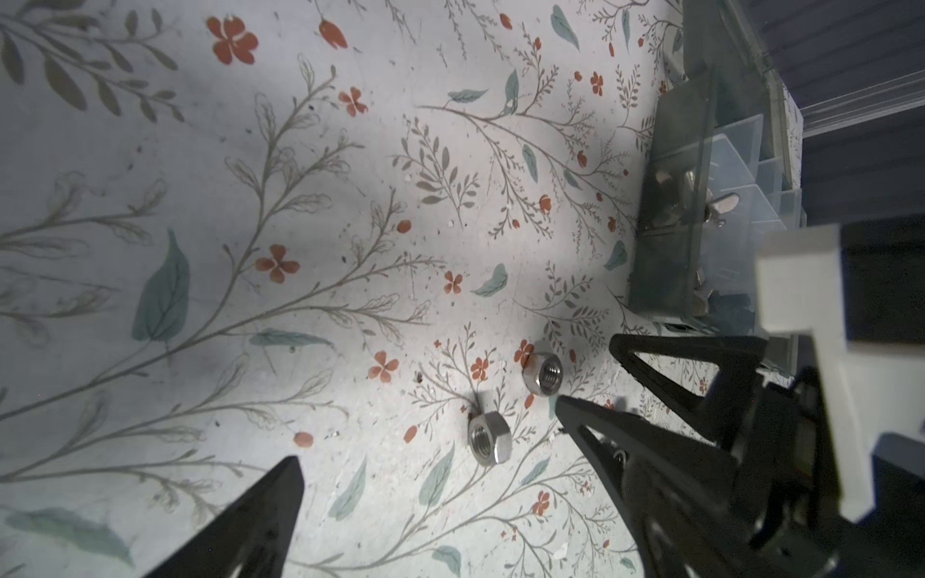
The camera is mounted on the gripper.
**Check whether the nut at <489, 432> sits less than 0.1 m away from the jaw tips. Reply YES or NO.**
YES

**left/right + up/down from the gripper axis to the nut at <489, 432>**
0.015 m to the right and 0.048 m down

